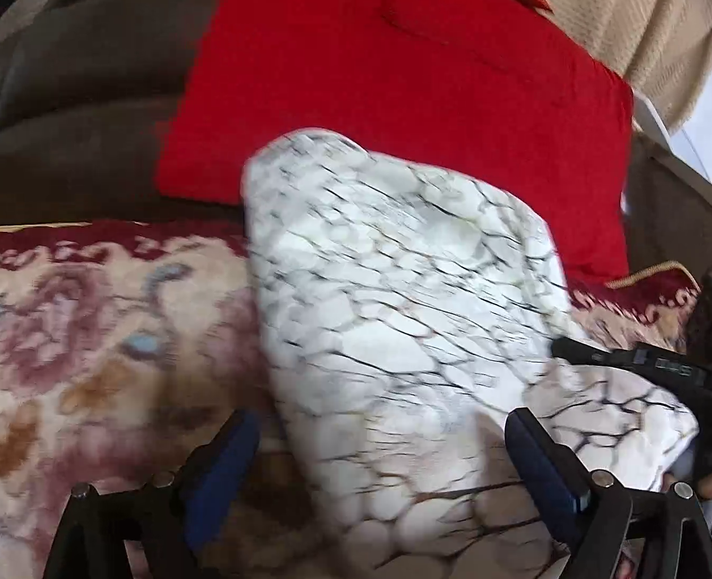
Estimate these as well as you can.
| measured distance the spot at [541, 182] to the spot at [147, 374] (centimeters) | 57.9 |
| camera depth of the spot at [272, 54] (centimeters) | 34.0 |
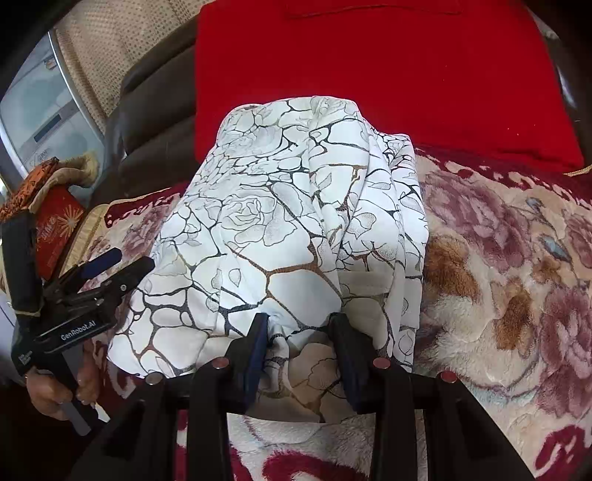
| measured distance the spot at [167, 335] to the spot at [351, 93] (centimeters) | 42.4 |
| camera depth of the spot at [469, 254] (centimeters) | 14.7 |
